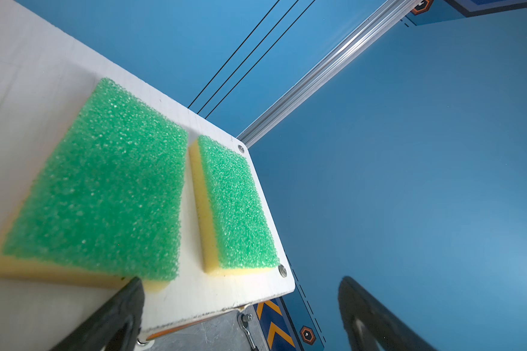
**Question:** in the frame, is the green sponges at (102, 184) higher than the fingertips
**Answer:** Yes

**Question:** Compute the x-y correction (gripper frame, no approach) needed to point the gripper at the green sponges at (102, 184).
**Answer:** 6.6 centimeters to the left, 4.0 centimeters up

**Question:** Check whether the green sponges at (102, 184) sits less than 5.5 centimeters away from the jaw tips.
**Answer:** No

